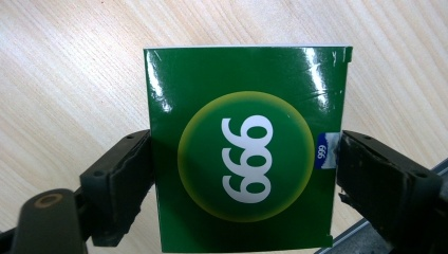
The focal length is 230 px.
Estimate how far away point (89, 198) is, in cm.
6.1
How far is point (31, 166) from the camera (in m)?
0.167
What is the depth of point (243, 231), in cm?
8.4
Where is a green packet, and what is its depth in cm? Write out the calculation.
Pixel: (246, 102)
Edges: (152, 150), (336, 147)
Apparent size = √((336 - 152)² + (150 - 147)²) = 184 px
Real size ≈ 6.3 cm
Distance = focal length · real size / apparent size = 230 · 6.3 / 184 = 7.9 cm
